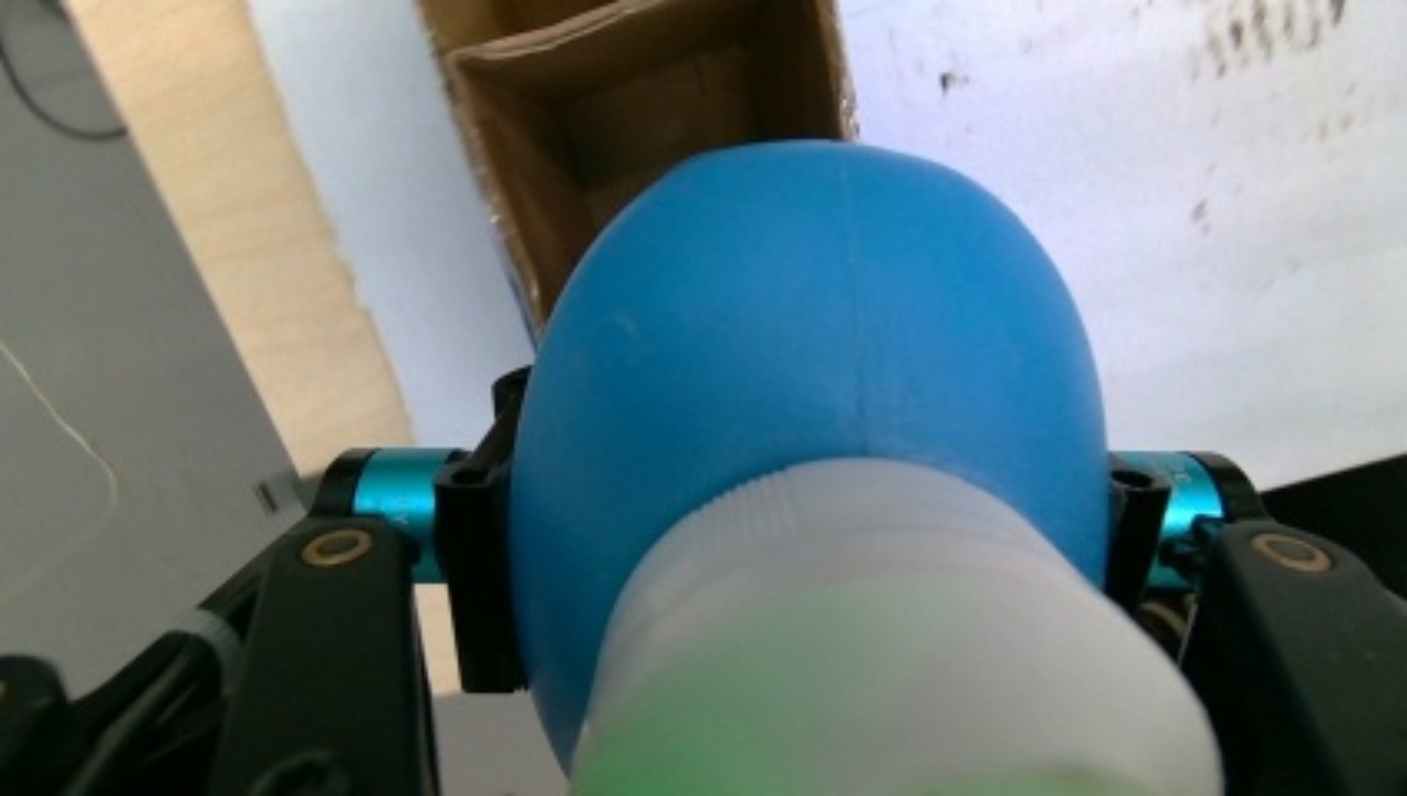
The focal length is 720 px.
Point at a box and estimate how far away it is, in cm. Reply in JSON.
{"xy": [685, 104], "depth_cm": 33.5}
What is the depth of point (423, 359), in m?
0.377
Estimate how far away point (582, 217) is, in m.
0.320
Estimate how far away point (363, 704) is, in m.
0.061
